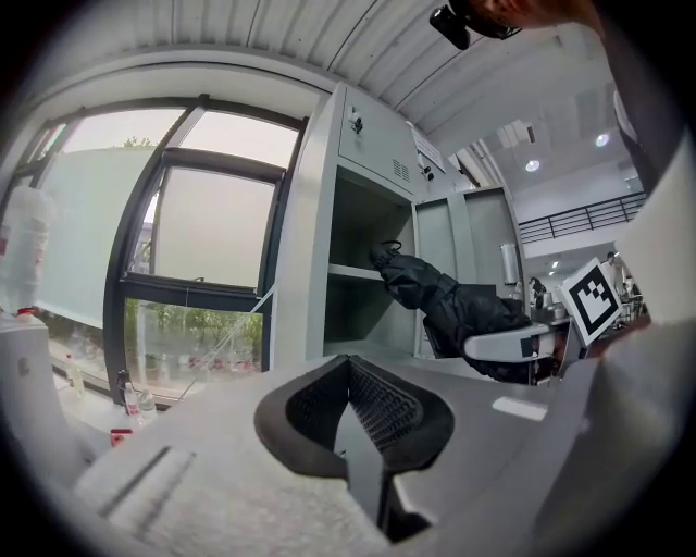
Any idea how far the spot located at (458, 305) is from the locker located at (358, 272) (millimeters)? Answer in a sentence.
distance from the spot located at (458, 305) to the locker located at (358, 272) is roughly 239 mm

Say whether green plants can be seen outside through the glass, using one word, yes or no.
Yes

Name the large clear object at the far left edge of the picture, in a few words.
a large plastic water bottle

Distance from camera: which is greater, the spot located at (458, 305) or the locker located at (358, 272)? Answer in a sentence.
Between the locker located at (358, 272) and the spot located at (458, 305), the one that lies farther from the camera is the locker.

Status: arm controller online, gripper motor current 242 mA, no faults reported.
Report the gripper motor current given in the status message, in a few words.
242 mA

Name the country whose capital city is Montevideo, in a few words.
Uruguay

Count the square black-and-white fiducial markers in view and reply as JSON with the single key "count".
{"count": 1}

